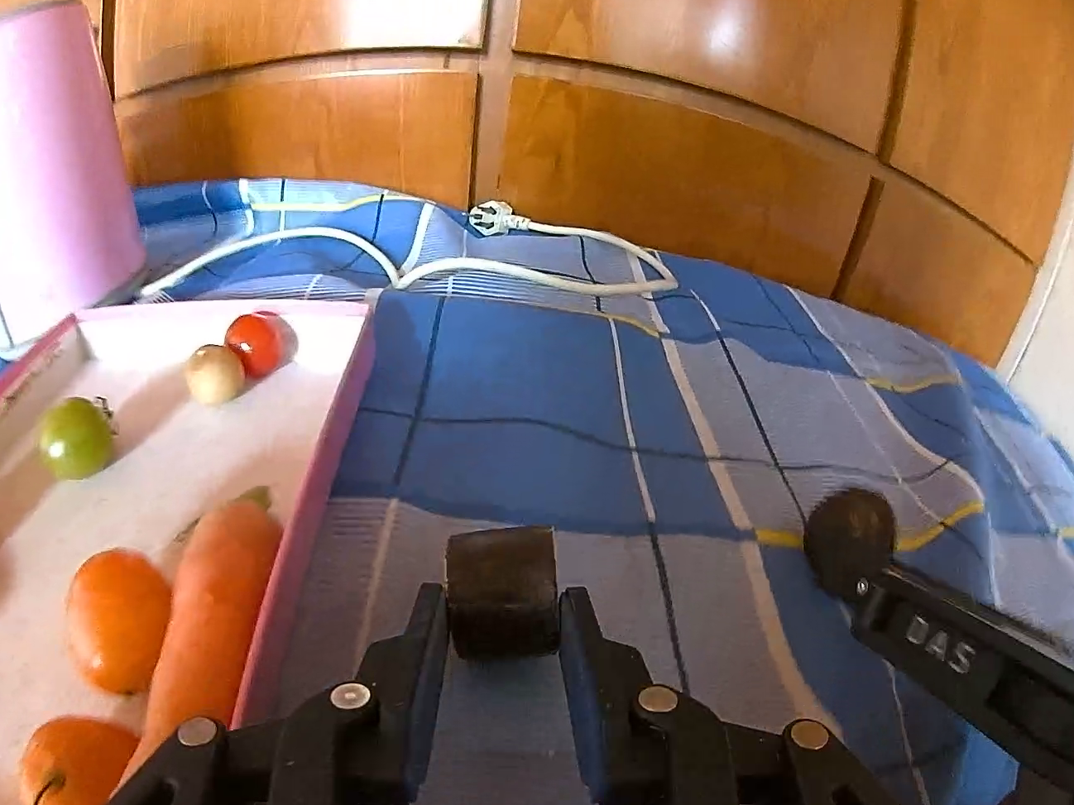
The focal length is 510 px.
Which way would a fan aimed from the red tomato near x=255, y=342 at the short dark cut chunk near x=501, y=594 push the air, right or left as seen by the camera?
Right
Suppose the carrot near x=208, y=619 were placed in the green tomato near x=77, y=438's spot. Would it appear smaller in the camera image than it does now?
Yes
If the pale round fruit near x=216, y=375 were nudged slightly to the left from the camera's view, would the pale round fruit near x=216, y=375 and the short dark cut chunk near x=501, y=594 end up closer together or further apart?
Further apart
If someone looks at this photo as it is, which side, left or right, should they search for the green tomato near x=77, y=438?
Left
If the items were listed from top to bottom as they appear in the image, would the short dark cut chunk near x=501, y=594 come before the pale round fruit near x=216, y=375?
No
